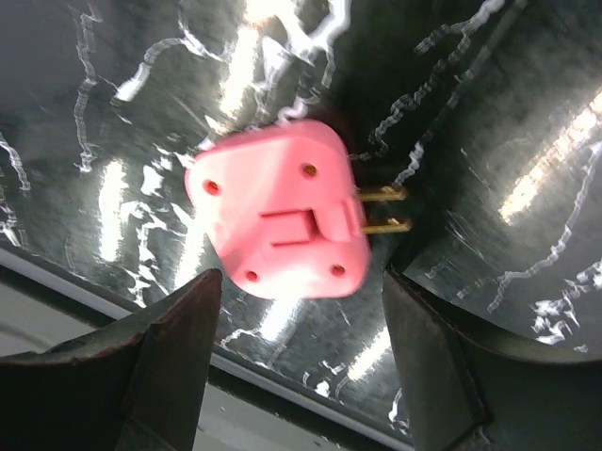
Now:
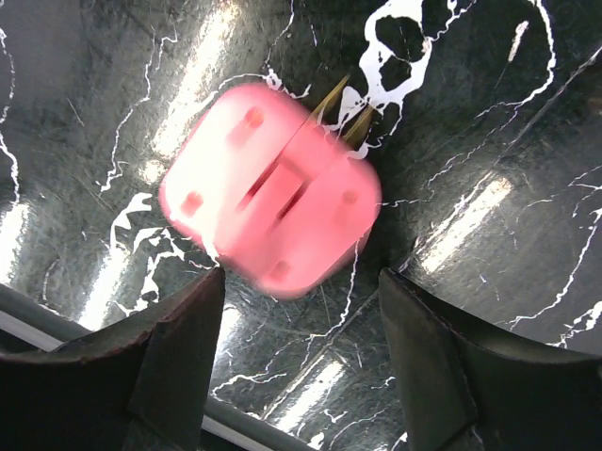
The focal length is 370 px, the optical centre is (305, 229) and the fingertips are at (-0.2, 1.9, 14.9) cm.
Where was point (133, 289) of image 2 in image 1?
[133, 257]
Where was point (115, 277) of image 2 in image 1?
[115, 246]
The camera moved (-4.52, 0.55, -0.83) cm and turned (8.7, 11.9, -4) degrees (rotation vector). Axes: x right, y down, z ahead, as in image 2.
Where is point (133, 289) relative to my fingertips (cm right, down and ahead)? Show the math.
In image 1: (133, 257)
Lens distortion: small
With the camera's turn undone = (133, 257) rotated by (-8.7, -11.9, 4) degrees = (18, 305)
Disparity in x = 18 - 133 = -115 px
Pixels from centre = 18 - 305 = -287 px
Depth = (focal length * move right - pixels from centre * move ahead) / disparity = (370 * (-4.52) - (-287) * (-0.83)) / (-115) = (-1672.4 - 238.21) / (-115) = -1910.61 / (-115) = 16.6 cm
Right of the camera = (x - centre x) * depth / focal length = (133 - 305) * 16.6 / 370 = -7.7 cm
Down from the camera = (y - centre y) * depth / focal length = (289 - 229) * 16.6 / 370 = 2.7 cm
Offset = (right, down, depth) - fingertips = (-7.7, 2.7, 16.6) - (-0.2, 1.9, 14.9) = (-7.5, 0.8, 1.7) cm
Would closing now pinch that exact spot? no
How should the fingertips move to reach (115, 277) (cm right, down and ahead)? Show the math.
In image 1: (115, 246)
Lens distortion: small
With the camera's turn undone = (115, 246) rotated by (-8.7, -11.9, 4) degrees = (-3, 291)
Disparity in x = -3 - 115 = -118 px
Pixels from centre = -3 - 305 = -308 px
Depth = (focal length * move right - pixels from centre * move ahead) / disparity = (370 * (-4.52) - (-308) * (-0.83)) / (-118) = (-1672.4 - 255.64) / (-118) = -1928.04 / (-118) = 16.3 cm
Right of the camera = (x - centre x) * depth / focal length = (115 - 305) * 16.3 / 370 = -8.4 cm
Down from the camera = (y - centre y) * depth / focal length = (277 - 229) * 16.3 / 370 = 2.1 cm
Offset = (right, down, depth) - fingertips = (-8.4, 2.1, 16.3) - (-0.2, 1.9, 14.9) = (-8.2, 0.2, 1.4) cm
Would closing now pinch that exact spot? no
